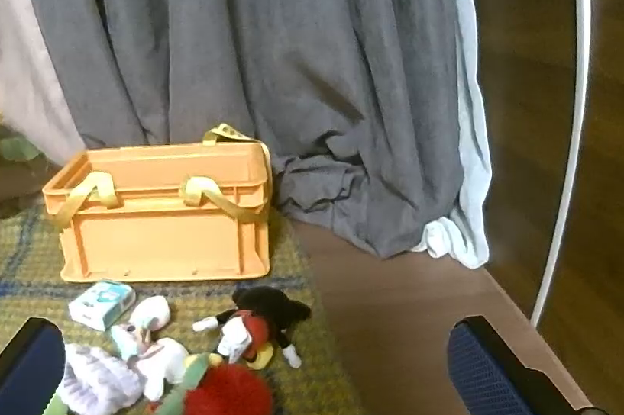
Confirm or deny: the orange crate is wider than 14 cm. -> yep
Give me the depth of the orange crate. -> 58.0 cm
